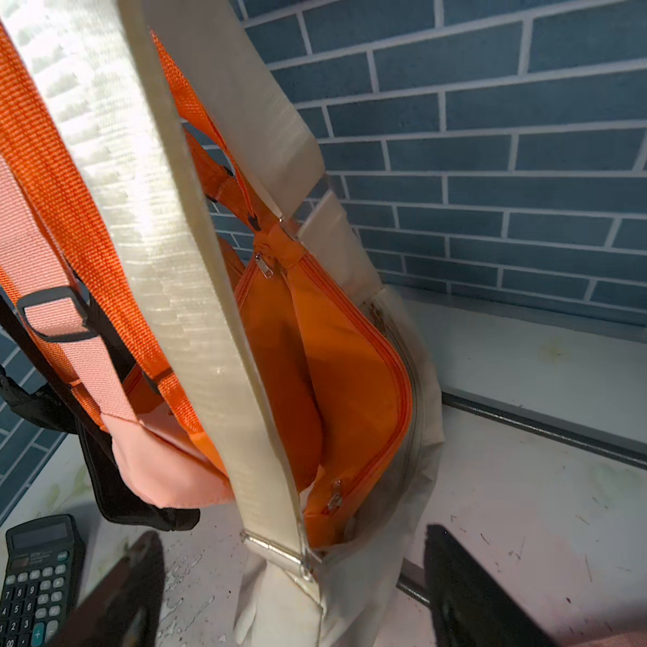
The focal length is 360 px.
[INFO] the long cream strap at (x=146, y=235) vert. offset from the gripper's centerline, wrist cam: 2.7 inches up
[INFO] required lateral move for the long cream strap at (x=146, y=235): left
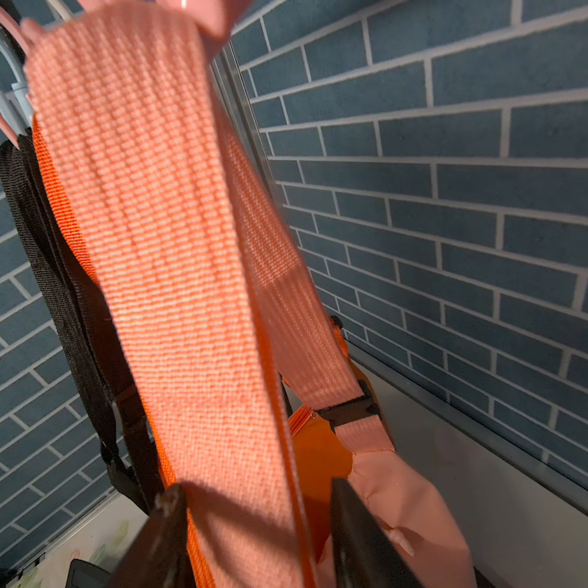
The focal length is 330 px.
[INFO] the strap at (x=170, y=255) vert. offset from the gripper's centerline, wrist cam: 2.6 inches up
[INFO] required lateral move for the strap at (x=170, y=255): left
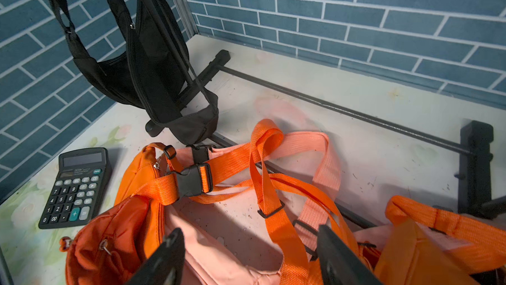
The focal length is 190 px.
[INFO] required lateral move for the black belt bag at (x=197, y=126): left
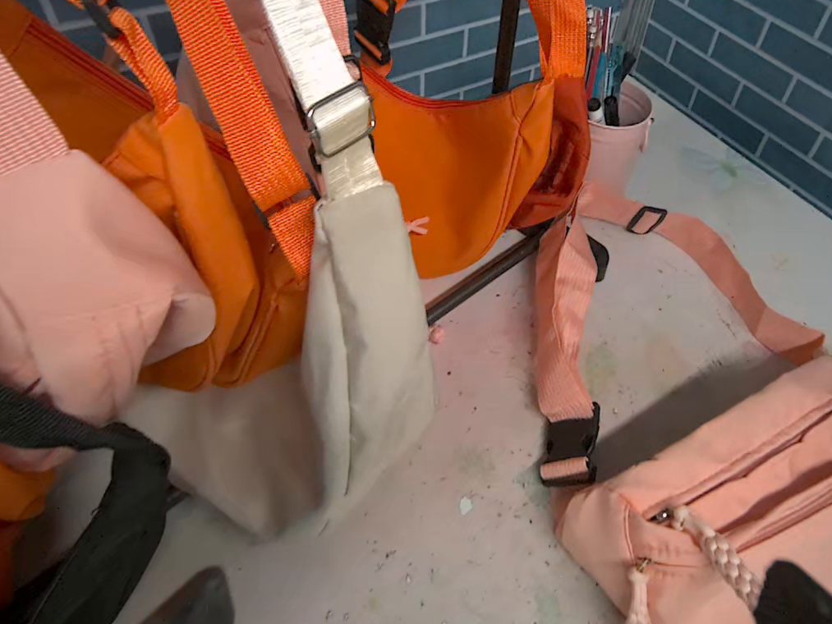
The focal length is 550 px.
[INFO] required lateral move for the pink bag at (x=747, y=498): right
